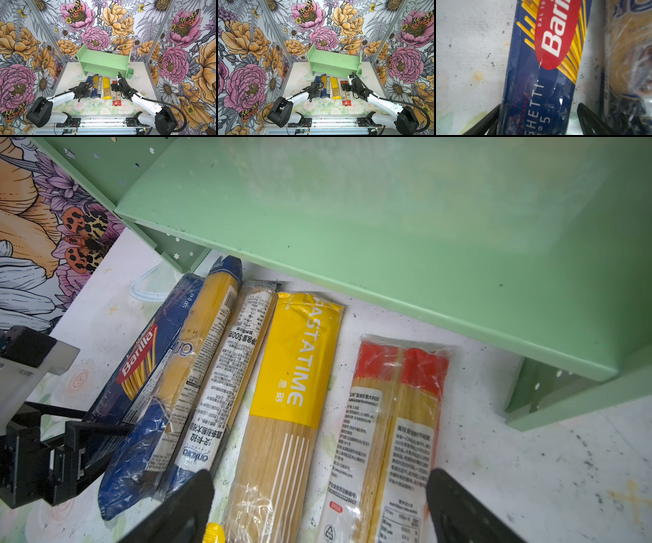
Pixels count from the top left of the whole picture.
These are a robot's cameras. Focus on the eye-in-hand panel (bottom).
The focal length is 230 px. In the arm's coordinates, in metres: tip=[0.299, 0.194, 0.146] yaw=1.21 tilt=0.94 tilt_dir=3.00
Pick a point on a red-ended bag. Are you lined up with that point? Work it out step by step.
Red-ended bag: pixel (395, 418)
Going straight down, the gripper lands at: (356, 474)
Error right in the picture ≈ 0.036 m
Error up in the picture ≈ 0.039 m
Picture right, in the arm's axes = (cos(yaw), sin(yaw)) = (cos(1.21), sin(1.21)) = (0.353, 0.936)
Picture up, in the arm's axes = (-sin(yaw), cos(yaw)) = (-0.936, 0.353)
Move = error right × picture right + error up × picture up = 0.036 × (0.353, 0.936) + 0.039 × (-0.936, 0.353) = (-0.024, 0.047) m
Goal = tip + move = (0.299, 0.194) + (-0.024, 0.047) = (0.275, 0.241) m
Distance to move = √((-0.024)² + 0.047²) = 0.053 m
Lined up (within 0.02 m)? 0.053 ≥ 0.02, so no
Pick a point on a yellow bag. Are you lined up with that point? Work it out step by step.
Yellow bag: pixel (296, 354)
Going straight down, the gripper lands at: (356, 474)
Error right in the picture ≈ -0.056 m
Error up in the picture ≈ 0.109 m
Picture right, in the arm's axes = (cos(yaw), sin(yaw)) = (cos(1.21), sin(1.21)) = (0.353, 0.936)
Picture up, in the arm's axes = (-sin(yaw), cos(yaw)) = (-0.936, 0.353)
Move = error right × picture right + error up × picture up = -0.056 × (0.353, 0.936) + 0.109 × (-0.936, 0.353) = (-0.122, -0.014) m
Goal = tip + move = (0.299, 0.194) + (-0.122, -0.014) = (0.177, 0.180) m
Distance to move = √((-0.122)² + (-0.014)²) = 0.123 m
Lined up (within 0.02 m)? 0.123 ≥ 0.02, so no
